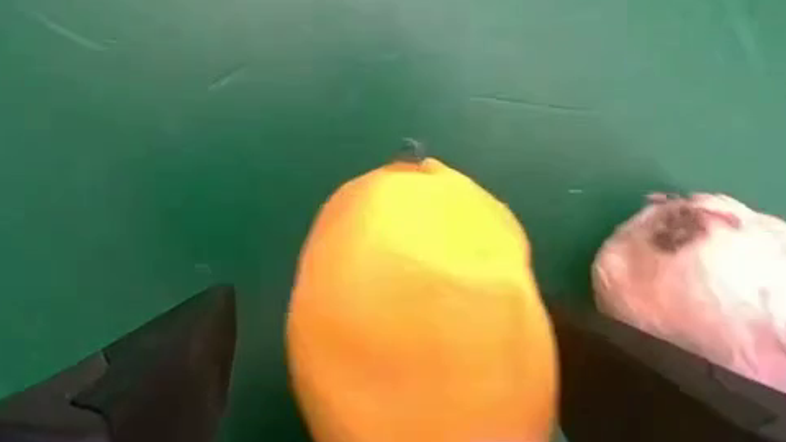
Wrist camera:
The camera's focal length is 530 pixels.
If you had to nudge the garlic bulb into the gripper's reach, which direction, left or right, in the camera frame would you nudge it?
left
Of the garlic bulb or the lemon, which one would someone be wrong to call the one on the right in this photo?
the lemon
